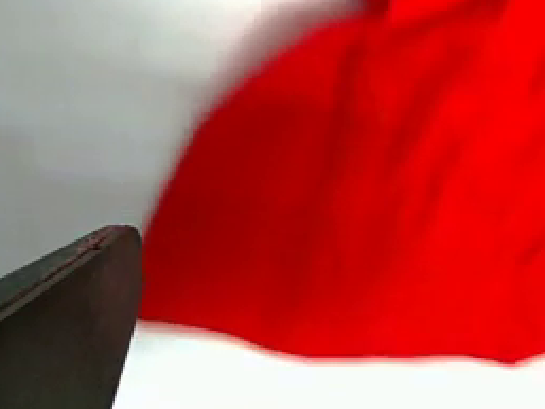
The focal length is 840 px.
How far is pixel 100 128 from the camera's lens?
0.216m

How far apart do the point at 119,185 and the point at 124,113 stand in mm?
21

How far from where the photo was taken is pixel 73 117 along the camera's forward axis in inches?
8.37

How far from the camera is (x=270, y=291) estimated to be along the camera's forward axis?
25.3 centimetres

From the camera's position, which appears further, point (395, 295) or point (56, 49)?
point (395, 295)

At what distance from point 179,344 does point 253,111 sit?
0.080 m

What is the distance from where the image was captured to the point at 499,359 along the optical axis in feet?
0.961

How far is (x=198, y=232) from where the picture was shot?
0.238m

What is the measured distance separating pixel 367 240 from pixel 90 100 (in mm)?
91

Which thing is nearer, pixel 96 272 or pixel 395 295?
pixel 96 272

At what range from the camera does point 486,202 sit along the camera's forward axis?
255mm

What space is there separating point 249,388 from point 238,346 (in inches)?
0.77

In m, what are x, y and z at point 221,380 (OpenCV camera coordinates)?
(-0.015, 0.055, 0.272)

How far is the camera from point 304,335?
0.265m

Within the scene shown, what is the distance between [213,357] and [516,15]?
138 millimetres

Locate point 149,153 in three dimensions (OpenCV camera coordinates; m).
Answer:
(-0.031, -0.013, 0.223)

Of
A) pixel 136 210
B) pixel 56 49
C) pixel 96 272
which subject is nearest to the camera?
pixel 96 272

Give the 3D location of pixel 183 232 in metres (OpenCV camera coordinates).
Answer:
(-0.024, 0.007, 0.237)

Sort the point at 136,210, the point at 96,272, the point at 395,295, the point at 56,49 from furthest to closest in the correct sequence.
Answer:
the point at 395,295, the point at 136,210, the point at 56,49, the point at 96,272

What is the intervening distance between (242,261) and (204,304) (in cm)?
1.8

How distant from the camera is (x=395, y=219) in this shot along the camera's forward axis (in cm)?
24.9

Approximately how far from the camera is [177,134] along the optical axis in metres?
0.222
